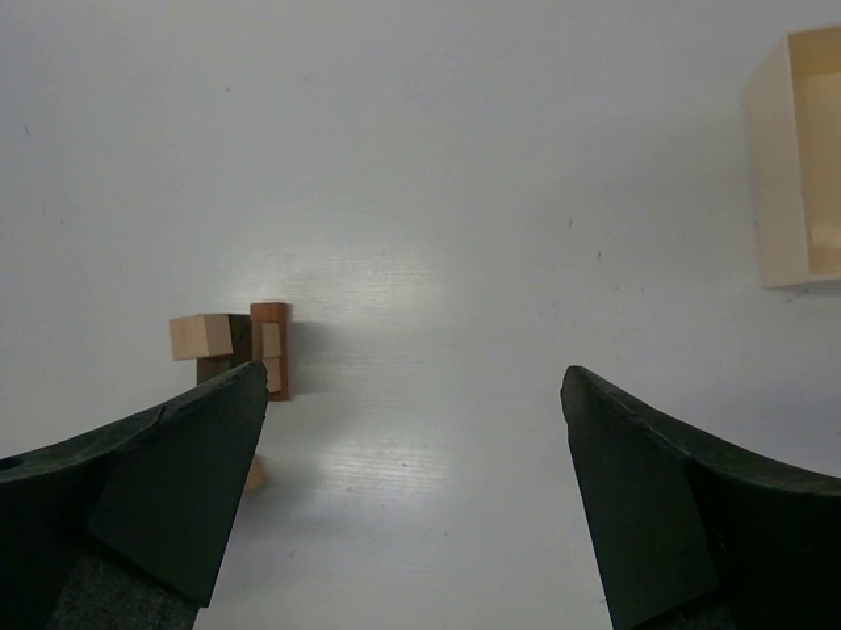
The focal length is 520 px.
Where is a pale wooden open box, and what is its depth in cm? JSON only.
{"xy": [794, 159], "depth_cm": 34.1}
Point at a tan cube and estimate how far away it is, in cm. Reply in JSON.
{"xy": [201, 337], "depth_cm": 36.1}
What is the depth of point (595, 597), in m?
0.416
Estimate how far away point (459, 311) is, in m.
0.446
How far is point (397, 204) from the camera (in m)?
0.459
